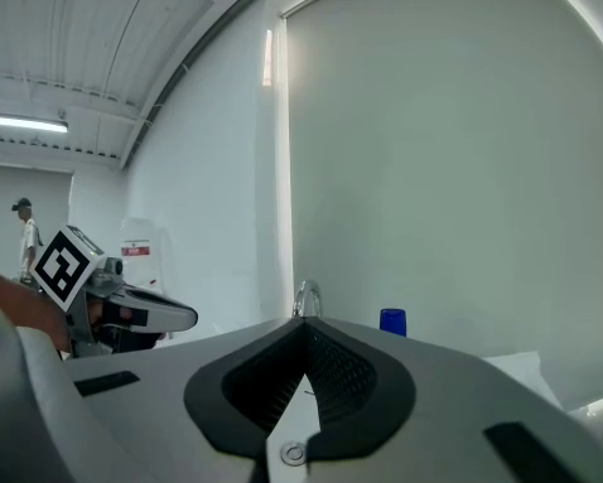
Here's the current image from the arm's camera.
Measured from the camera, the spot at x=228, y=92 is 0.74 meters away.
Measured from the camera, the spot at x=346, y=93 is 0.57 meters away.
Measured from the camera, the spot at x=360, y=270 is 0.58 meters away.
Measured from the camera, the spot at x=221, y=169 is 0.74 meters away.
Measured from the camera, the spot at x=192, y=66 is 1.07 meters away.
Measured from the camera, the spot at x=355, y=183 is 0.58 meters away.
